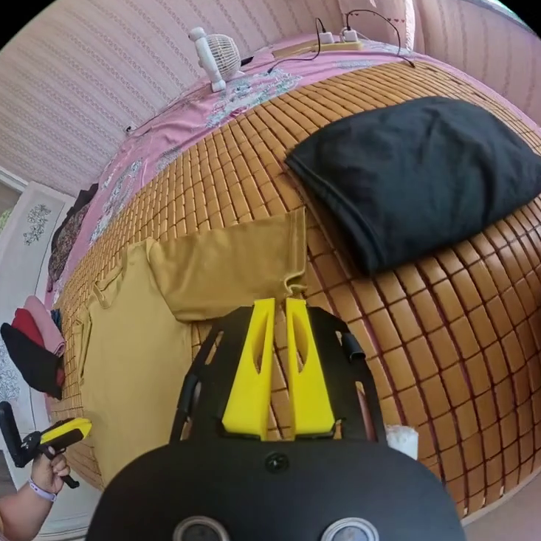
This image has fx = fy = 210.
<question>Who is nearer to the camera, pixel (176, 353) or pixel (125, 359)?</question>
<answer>Pixel (176, 353).</answer>
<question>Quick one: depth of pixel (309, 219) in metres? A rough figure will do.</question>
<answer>0.22 m.</answer>
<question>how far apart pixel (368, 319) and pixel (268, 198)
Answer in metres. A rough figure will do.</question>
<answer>0.19 m.</answer>
